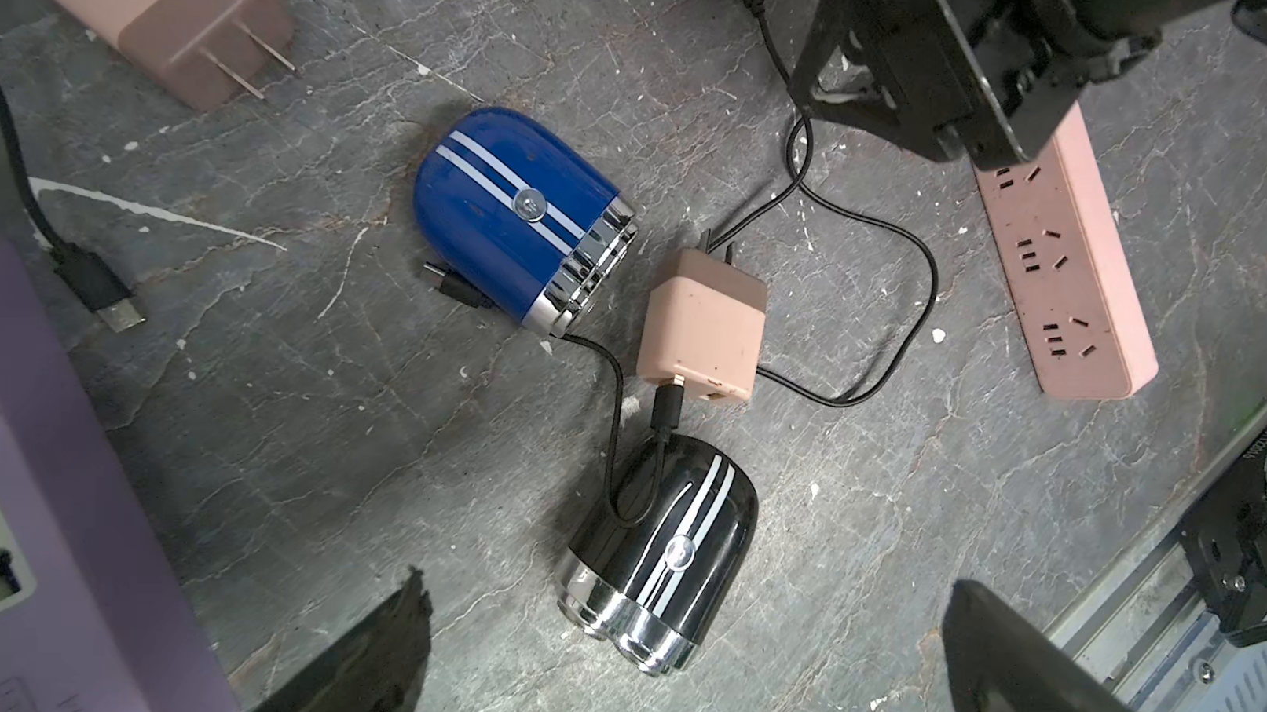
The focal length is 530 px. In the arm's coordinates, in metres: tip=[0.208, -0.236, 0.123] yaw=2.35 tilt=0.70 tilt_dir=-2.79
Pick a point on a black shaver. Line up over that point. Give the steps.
Black shaver: pixel (650, 564)
Where the gripper would land: (603, 529)
Error right in the picture ≈ 0.015 m
Error up in the picture ≈ -0.011 m
Picture right, in the arm's axes = (cos(yaw), sin(yaw)) = (cos(2.35), sin(2.35)) = (-0.703, 0.711)
Picture up, in the arm's axes = (-sin(yaw), cos(yaw)) = (-0.711, -0.703)
Move = error right × picture right + error up × picture up = 0.015 × (-0.703, 0.711) + (-0.011) × (-0.711, -0.703) = (-0.003, 0.018) m
Goal = tip + move = (0.208, -0.236) + (-0.003, 0.018) = (0.205, -0.218) m
Distance to move = √((-0.003)² + 0.018²) = 0.018 m
Lined up before moving (within 0.02 m)? 0.018 < 0.02, so yes
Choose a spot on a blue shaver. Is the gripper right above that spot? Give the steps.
Blue shaver: pixel (529, 228)
Where the gripper would land: (603, 529)
Error right in the picture ≈ -0.027 m
Error up in the picture ≈ 0.090 m
Picture right, in the arm's axes = (cos(yaw), sin(yaw)) = (cos(2.35), sin(2.35)) = (-0.703, 0.711)
Picture up, in the arm's axes = (-sin(yaw), cos(yaw)) = (-0.711, -0.703)
Move = error right × picture right + error up × picture up = -0.027 × (-0.703, 0.711) + 0.090 × (-0.711, -0.703) = (-0.045, -0.082) m
Goal = tip + move = (0.208, -0.236) + (-0.045, -0.082) = (0.163, -0.318) m
Distance to move = √((-0.045)² + (-0.082)²) = 0.094 m
Lined up (within 0.02 m)? 0.094 ≥ 0.02, so no
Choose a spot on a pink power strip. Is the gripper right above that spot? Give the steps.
Pink power strip: pixel (1079, 312)
Where the gripper would land: (603, 529)
Error right in the picture ≈ 0.227 m
Error up in the picture ≈ 0.079 m
Picture right, in the arm's axes = (cos(yaw), sin(yaw)) = (cos(2.35), sin(2.35)) = (-0.703, 0.711)
Picture up, in the arm's axes = (-sin(yaw), cos(yaw)) = (-0.711, -0.703)
Move = error right × picture right + error up × picture up = 0.227 × (-0.703, 0.711) + 0.079 × (-0.711, -0.703) = (-0.216, 0.106) m
Goal = tip + move = (0.208, -0.236) + (-0.216, 0.106) = (-0.008, -0.130) m
Distance to move = √((-0.216)² + 0.106²) = 0.241 m
Lined up (within 0.02 m)? 0.241 ≥ 0.02, so no
